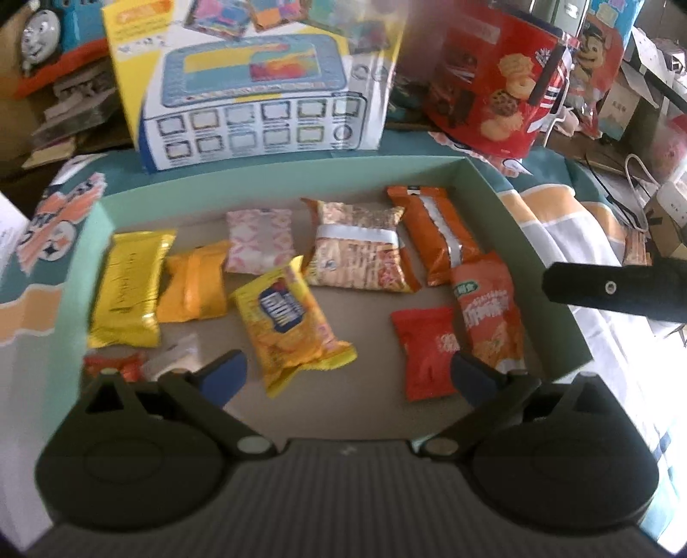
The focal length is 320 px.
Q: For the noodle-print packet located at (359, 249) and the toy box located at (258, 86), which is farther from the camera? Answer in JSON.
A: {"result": "toy box"}
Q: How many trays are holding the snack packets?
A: There is one tray holding the snack packets.
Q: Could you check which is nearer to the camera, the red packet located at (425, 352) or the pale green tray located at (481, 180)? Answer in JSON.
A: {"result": "red packet"}
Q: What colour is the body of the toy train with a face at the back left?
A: The body of the toy train is blue.
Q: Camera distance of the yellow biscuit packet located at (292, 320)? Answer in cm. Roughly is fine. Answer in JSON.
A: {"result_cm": 21}
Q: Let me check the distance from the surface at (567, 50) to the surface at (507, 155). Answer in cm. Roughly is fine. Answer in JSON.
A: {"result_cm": 19}
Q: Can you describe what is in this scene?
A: A shallow tray holding an assortment of small snack packets sits on a patterned cloth. Behind it are a printed toy box, a container with cookies pictured on it, and a toy train with a face. Part of a black gripper is visible along the bottom of the view.
